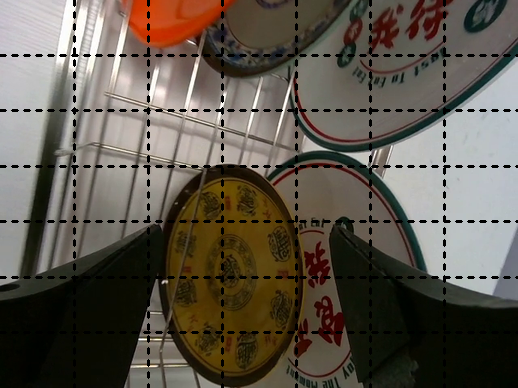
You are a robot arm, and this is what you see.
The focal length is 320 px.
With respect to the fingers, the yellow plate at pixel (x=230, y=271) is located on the left.
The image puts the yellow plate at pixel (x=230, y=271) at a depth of 9 in.
